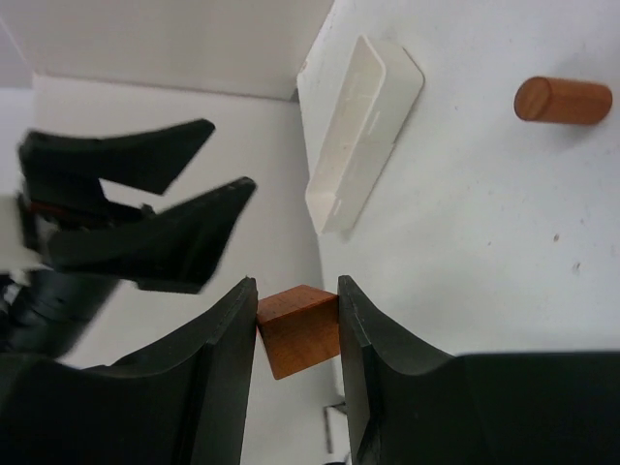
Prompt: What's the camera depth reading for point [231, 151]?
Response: 34.9 inches

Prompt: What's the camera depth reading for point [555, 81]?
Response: 9.5 inches

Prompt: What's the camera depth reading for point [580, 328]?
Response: 11.3 inches

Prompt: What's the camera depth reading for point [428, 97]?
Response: 17.3 inches

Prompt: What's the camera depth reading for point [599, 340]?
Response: 10.8 inches

